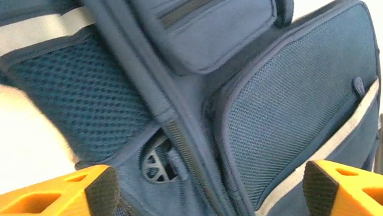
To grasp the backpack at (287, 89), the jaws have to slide right.
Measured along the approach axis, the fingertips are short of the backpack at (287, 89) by 0.116 metres.
